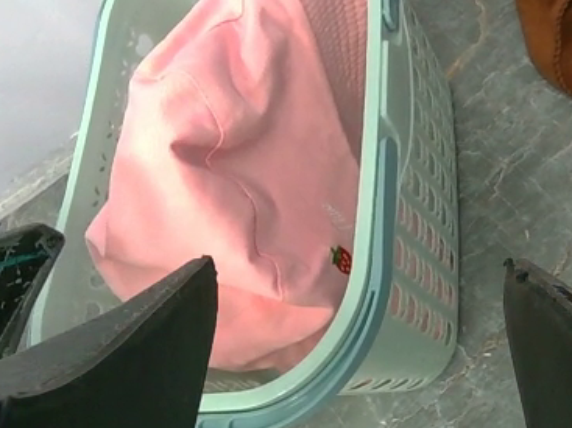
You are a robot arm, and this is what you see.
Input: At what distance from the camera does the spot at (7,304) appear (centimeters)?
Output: 23 centimeters.
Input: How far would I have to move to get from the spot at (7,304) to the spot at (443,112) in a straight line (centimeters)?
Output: 26 centimeters.
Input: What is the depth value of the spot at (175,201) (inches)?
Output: 10 inches.
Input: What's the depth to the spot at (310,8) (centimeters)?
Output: 31 centimeters.
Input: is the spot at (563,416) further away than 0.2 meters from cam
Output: No.
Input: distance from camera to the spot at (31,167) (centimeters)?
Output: 66 centimeters.
